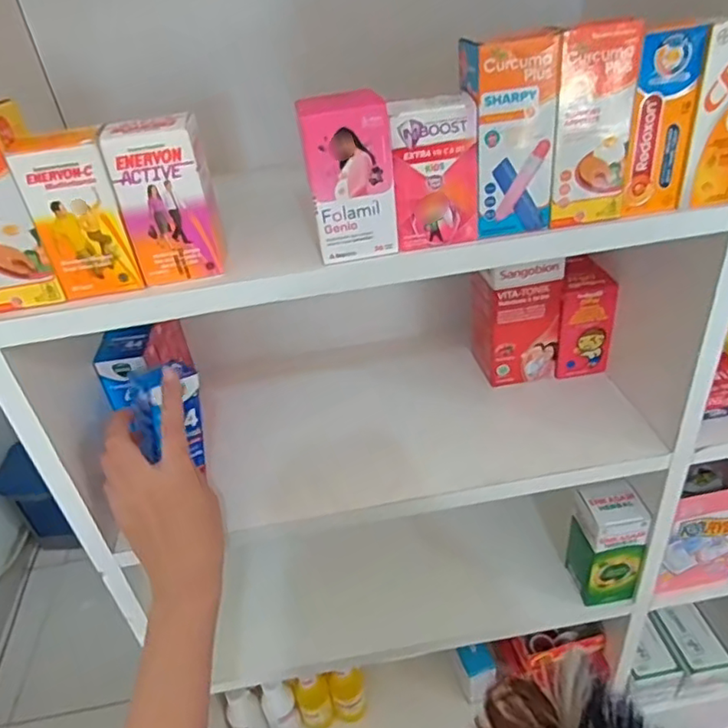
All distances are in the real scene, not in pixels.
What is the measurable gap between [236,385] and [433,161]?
34.8 cm

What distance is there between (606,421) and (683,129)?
0.28 metres

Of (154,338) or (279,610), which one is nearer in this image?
(154,338)

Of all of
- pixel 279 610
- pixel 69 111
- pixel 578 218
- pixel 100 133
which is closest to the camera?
pixel 100 133

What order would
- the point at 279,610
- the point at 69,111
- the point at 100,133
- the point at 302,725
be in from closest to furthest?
the point at 100,133, the point at 69,111, the point at 279,610, the point at 302,725

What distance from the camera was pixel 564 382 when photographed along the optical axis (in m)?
0.59

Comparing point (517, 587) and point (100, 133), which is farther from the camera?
point (517, 587)

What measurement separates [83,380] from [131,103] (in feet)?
0.83

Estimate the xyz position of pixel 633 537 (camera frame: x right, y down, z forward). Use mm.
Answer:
(257, 166, 560)

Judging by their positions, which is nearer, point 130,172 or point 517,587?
point 130,172

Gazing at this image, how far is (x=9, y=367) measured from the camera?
0.37m

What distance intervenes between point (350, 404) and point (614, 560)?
304mm

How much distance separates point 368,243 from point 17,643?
70.55 inches

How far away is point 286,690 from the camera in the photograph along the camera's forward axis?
72.2cm

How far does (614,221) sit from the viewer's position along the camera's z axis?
375 mm

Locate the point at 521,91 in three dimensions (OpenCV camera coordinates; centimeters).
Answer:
(8.7, -15.1, 32.5)

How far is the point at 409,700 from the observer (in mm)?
796

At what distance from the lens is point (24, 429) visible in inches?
15.58

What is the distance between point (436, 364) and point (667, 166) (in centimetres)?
32.4

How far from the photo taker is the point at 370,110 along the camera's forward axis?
32.4 cm

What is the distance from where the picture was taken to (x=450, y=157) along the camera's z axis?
0.34m

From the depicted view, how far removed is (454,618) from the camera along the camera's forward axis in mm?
650

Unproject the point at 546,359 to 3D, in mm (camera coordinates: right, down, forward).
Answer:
(182, -5, 584)
